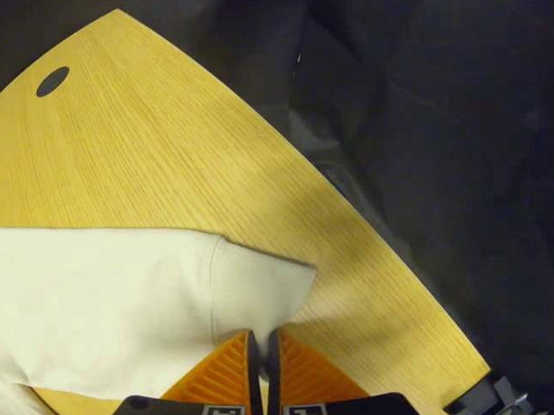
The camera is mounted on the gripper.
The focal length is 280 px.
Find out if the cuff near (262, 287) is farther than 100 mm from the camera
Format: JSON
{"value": true}
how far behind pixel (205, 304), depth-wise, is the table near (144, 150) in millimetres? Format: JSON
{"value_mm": 28}
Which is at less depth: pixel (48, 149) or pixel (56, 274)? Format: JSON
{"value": "pixel (56, 274)"}
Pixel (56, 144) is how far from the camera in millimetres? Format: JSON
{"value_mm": 174}
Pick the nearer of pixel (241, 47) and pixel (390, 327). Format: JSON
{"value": "pixel (390, 327)"}
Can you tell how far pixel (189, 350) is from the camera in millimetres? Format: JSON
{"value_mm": 129}
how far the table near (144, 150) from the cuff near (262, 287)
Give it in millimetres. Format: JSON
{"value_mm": 126}
